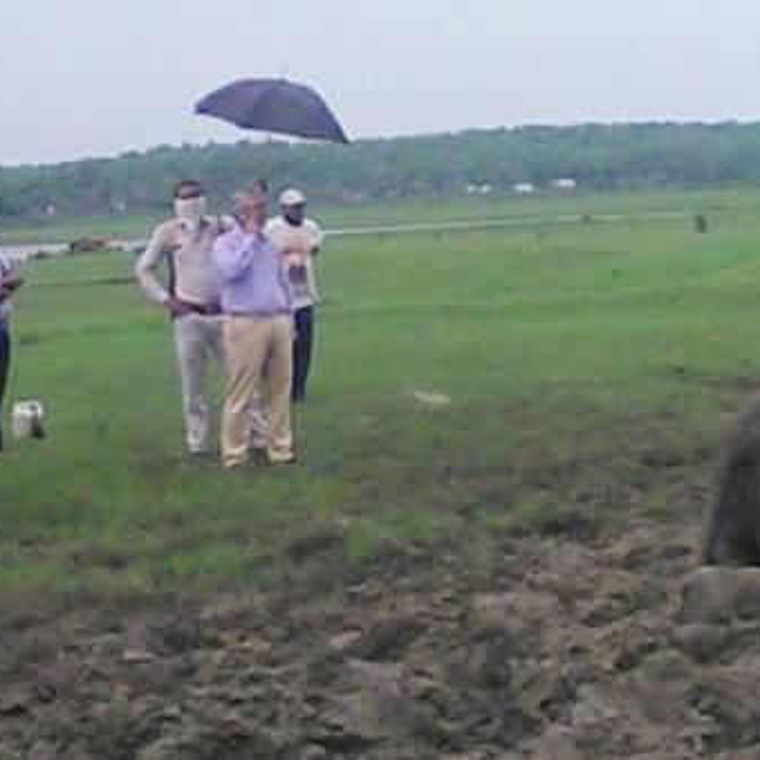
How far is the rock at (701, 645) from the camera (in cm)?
772.7
